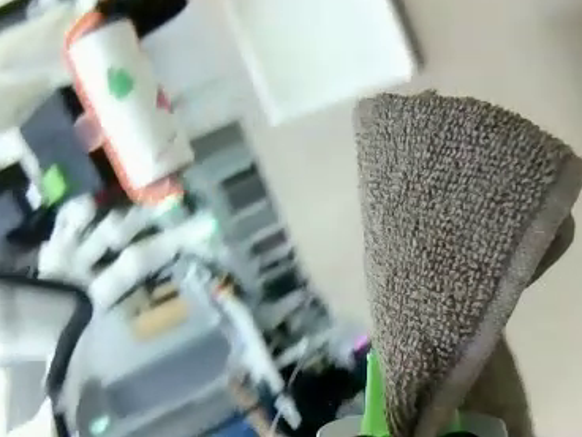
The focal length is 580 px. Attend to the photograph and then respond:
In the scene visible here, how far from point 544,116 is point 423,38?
0.107m

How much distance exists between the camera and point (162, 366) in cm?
561.7

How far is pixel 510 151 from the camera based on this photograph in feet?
0.362

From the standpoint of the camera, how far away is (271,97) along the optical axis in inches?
16.12

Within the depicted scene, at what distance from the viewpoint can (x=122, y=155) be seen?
0.350m

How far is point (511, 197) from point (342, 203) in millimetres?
528

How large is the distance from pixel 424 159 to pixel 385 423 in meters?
0.057

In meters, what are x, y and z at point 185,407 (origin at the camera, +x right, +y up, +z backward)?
(-0.990, -1.774, -5.168)

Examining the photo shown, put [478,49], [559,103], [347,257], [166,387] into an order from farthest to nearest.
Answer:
[166,387] > [347,257] > [478,49] > [559,103]

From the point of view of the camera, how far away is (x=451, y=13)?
336mm

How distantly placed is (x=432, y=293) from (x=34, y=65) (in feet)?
7.188

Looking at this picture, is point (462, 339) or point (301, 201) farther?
point (301, 201)

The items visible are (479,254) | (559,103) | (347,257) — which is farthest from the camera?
(347,257)

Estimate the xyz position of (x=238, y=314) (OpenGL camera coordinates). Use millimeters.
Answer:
(-215, -387, -2308)

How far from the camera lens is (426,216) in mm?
117

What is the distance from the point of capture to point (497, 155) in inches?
4.38

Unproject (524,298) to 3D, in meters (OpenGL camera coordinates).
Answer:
(0.175, -0.060, -0.406)

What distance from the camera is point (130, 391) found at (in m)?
5.488

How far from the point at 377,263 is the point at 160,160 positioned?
0.252 m

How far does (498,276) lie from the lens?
4.29 inches

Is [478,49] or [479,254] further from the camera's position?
[478,49]

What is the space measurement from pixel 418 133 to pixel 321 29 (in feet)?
0.947

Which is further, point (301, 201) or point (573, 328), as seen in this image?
point (301, 201)
